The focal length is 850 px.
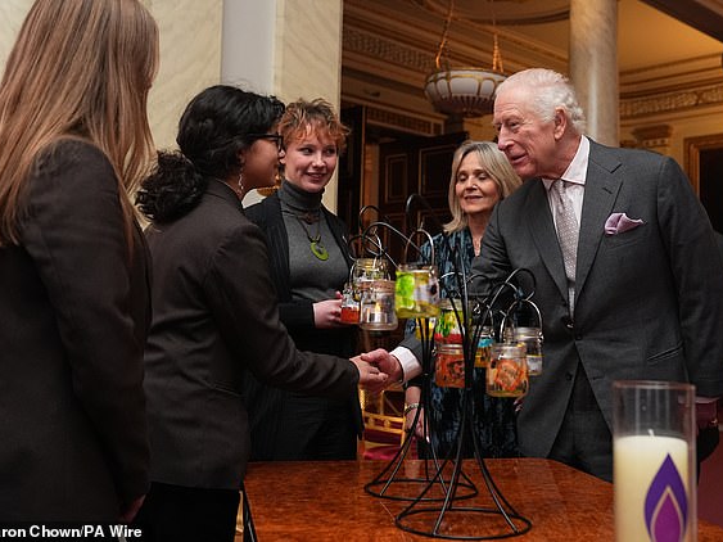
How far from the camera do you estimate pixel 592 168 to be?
2.19 meters

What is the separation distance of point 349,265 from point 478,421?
644 millimetres

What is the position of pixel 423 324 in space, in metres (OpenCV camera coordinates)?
(0.13, 0.11, 1.75)

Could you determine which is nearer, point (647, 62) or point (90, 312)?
point (90, 312)

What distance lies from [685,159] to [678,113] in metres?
0.63

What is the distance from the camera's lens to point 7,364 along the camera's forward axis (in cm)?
120

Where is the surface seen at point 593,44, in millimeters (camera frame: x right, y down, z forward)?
(1606, -1566, 5831)

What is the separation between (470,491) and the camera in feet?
5.51

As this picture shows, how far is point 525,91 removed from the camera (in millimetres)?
2215

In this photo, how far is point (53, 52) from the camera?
127cm

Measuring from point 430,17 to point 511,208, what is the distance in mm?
7522

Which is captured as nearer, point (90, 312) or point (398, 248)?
point (90, 312)

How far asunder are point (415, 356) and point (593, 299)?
1.54 feet

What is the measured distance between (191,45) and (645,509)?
8.42ft

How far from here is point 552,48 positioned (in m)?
10.3

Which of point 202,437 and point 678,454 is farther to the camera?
point 202,437

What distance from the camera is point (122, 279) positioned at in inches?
48.5

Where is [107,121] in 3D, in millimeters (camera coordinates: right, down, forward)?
(-389, -229, 1295)

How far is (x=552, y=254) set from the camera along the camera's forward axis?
7.12ft

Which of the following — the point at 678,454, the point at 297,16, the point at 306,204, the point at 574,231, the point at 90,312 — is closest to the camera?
the point at 678,454

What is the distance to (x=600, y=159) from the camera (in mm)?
2206

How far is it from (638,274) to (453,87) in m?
5.64

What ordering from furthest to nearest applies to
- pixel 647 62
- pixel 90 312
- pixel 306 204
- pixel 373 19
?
pixel 647 62 → pixel 373 19 → pixel 306 204 → pixel 90 312
